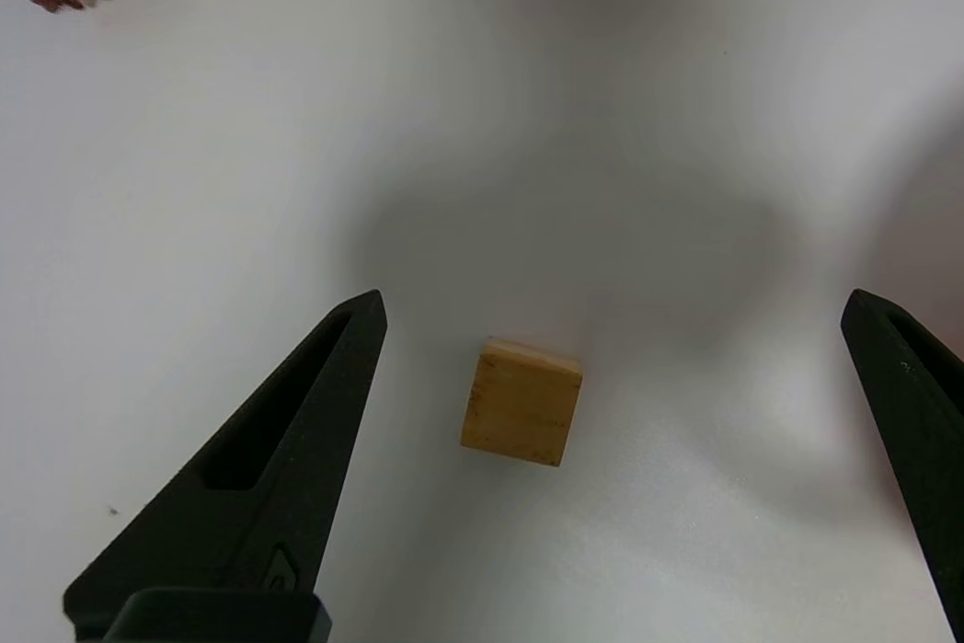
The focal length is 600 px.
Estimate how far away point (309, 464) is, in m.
0.08
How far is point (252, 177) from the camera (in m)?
0.16
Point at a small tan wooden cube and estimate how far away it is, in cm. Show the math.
Pixel: (520, 414)
Opposite edges: (470, 388), (573, 415)
Apparent span = sqrt((573 - 470)**2 + (415 - 388)**2) = 106 px
Physical span ~ 2.5 cm
Distance = focal length * physical span / apparent span = 600 * 2.5 / 106 = 14.2 cm
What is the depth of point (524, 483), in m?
0.17
